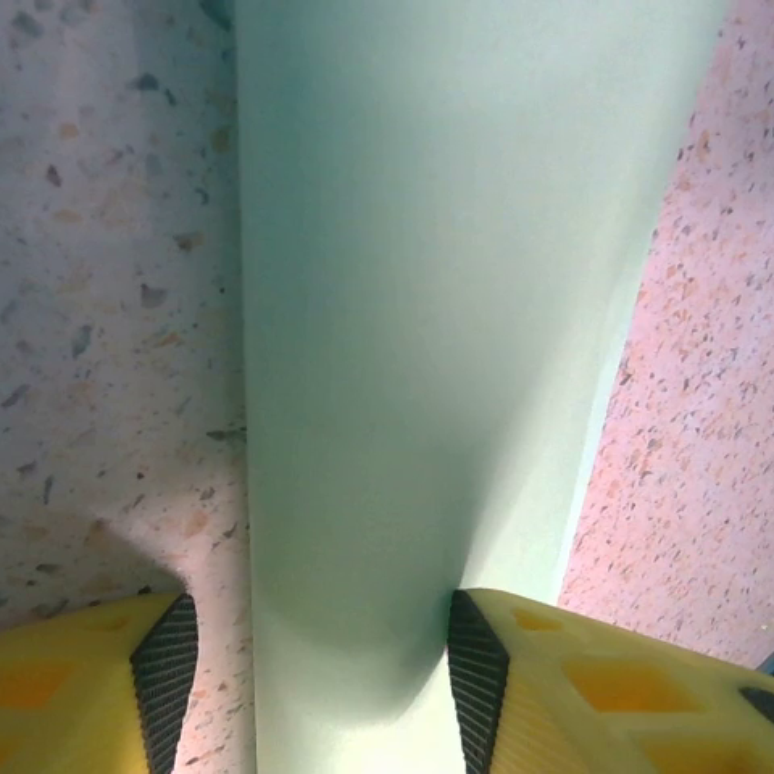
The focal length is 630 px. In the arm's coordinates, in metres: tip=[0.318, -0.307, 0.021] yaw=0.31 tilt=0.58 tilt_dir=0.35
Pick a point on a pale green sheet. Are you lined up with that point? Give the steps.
Pale green sheet: at (458, 160)
Spot straight below the gripper: (299, 595)
Error right in the image ≈ 0.024 m
Error up in the image ≈ 0.063 m
Image right, in the arm's axes = (cos(yaw), sin(yaw)) = (cos(0.31), sin(0.31)) = (0.952, 0.305)
Image up, in the arm's axes = (-sin(yaw), cos(yaw)) = (-0.305, 0.952)
Move = error right * image right + error up * image up = 0.024 * (0.952, 0.305) + 0.063 * (-0.305, 0.952) = (0.004, 0.067) m
Goal = tip + move = (0.318, -0.307) + (0.004, 0.067) = (0.322, -0.240) m
Distance to move = sqrt(0.004^2 + 0.067^2) = 0.067 m
Lined up (within 0.02 m)? 0.067 >= 0.02, so no
